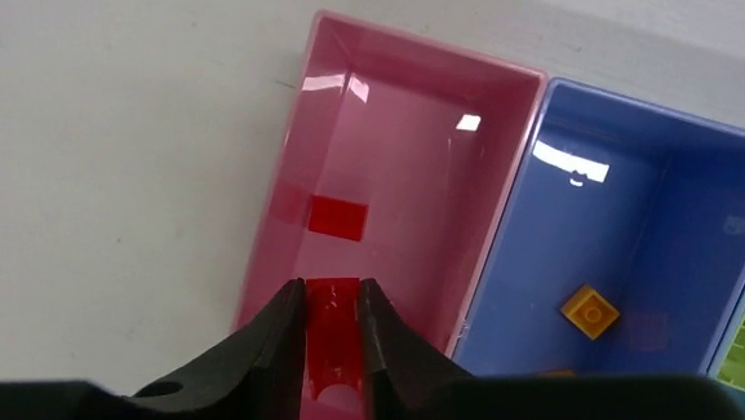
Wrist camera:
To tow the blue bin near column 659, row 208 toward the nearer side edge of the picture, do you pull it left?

no

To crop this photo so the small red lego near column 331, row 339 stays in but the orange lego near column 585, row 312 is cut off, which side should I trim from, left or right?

right

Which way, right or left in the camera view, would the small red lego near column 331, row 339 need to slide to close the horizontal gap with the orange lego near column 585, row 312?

right

